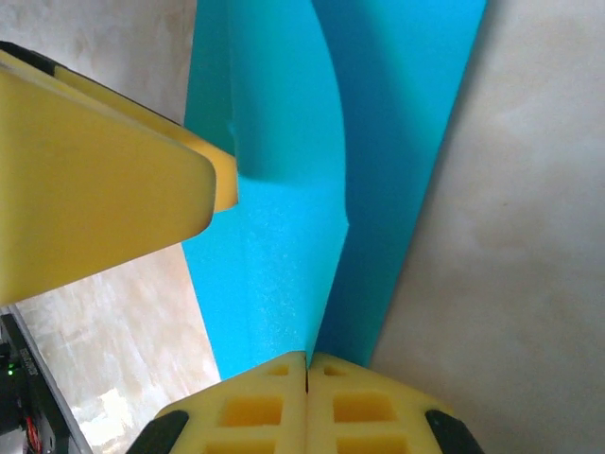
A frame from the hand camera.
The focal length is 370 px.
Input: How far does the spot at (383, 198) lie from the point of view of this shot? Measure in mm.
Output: I'd say 80 mm.
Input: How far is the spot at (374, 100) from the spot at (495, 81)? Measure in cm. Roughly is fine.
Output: They're about 2 cm apart.
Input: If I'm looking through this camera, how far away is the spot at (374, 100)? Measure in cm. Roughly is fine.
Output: 8 cm from the camera.
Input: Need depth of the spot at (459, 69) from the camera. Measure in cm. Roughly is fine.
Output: Somewhere near 7 cm.
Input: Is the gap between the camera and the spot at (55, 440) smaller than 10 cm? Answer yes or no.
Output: no
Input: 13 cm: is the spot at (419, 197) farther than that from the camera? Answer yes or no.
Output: no
